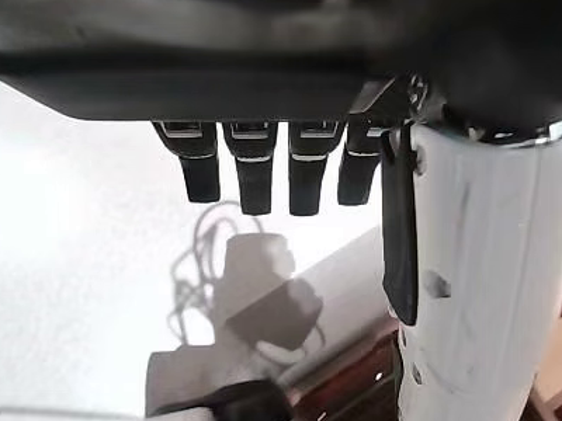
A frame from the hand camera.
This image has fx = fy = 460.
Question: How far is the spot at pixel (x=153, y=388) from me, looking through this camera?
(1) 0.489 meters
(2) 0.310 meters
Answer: (1)

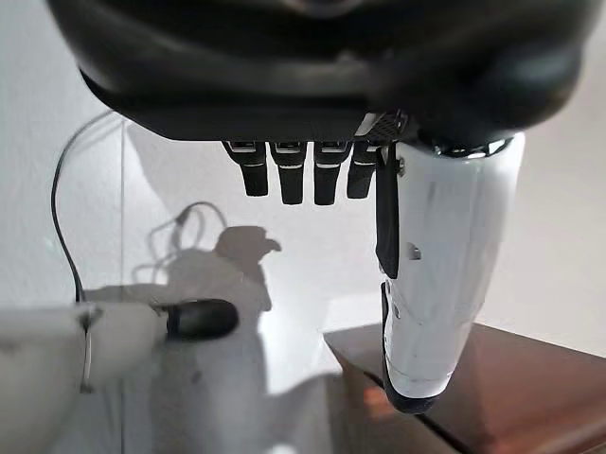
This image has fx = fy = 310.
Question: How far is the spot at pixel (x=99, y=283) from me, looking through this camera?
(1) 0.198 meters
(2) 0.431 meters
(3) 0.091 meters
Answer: (2)

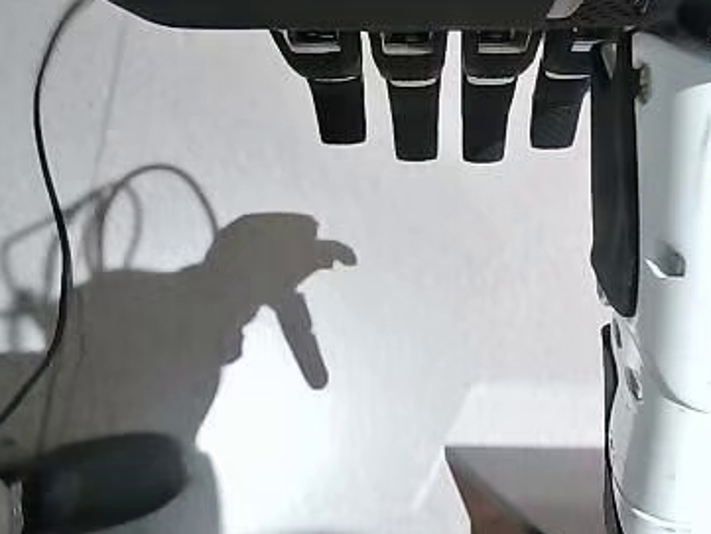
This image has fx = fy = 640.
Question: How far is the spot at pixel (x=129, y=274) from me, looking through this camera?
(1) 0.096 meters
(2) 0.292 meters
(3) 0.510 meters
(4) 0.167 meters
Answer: (3)

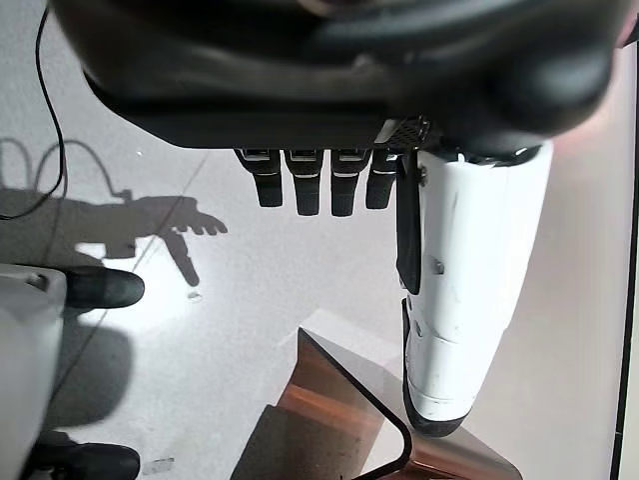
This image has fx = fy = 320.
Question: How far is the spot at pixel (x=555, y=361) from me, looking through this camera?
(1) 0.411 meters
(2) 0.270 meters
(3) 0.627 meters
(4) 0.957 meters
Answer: (4)

